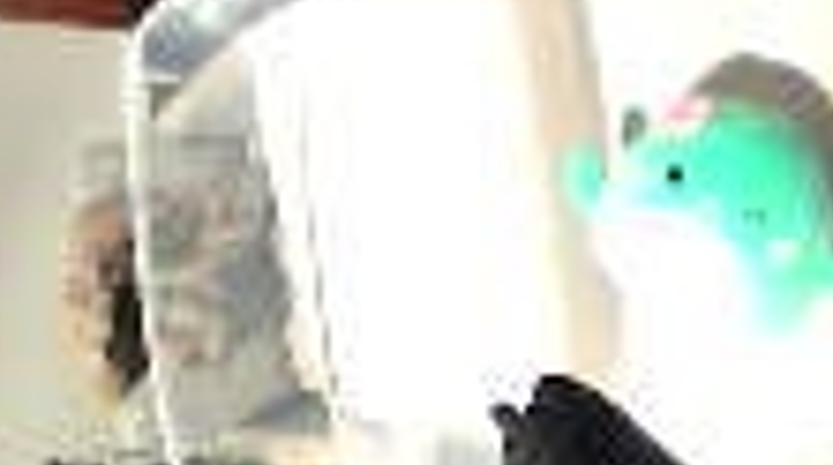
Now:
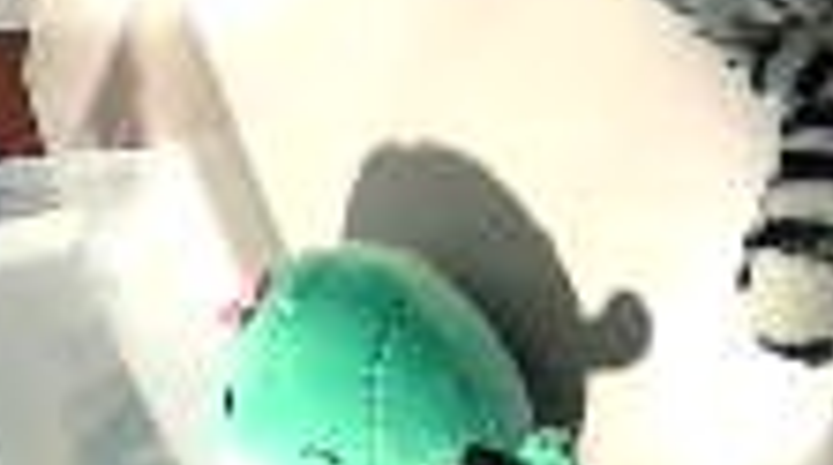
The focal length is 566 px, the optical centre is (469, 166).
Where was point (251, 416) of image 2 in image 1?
[697, 186]
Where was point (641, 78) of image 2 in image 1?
out of view
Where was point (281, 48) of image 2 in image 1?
out of view
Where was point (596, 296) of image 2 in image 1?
out of view
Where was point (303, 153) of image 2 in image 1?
[656, 38]
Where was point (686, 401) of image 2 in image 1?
out of view
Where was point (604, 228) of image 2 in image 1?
out of view
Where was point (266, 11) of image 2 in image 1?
out of view
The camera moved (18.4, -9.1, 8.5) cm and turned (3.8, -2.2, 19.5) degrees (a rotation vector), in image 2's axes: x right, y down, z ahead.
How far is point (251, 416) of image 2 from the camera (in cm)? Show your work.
Match in image 1: (697, 186)
Lens distortion: too large to triangulate
Depth ≈ 16.1 cm
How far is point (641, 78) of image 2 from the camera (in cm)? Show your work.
Match in image 1: out of view, so can't triangulate
Depth ≈ 16.3 cm
